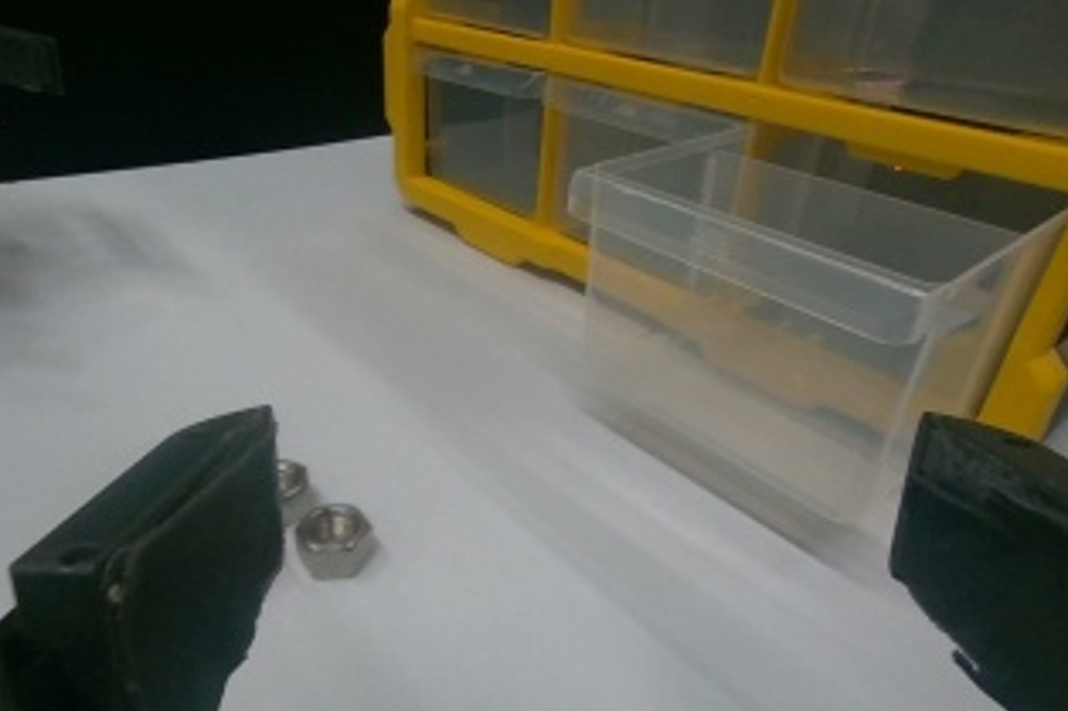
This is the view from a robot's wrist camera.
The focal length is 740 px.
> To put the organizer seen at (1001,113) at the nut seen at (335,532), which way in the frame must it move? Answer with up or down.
Down
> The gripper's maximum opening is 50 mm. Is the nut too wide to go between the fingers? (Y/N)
N
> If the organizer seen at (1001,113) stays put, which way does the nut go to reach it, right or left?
Right
